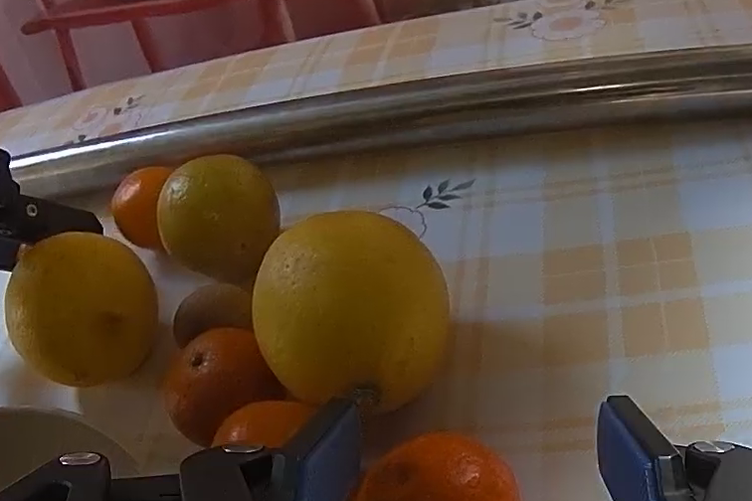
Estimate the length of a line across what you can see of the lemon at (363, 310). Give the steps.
Actual span ≈ 5.5 cm
Opposite edges: (253, 298), (450, 320)
Span in the image = √((450 − 253)² + (320 − 298)²) = 198 px
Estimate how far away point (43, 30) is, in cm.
77.7
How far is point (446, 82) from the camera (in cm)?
29.2
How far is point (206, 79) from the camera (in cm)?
42.4
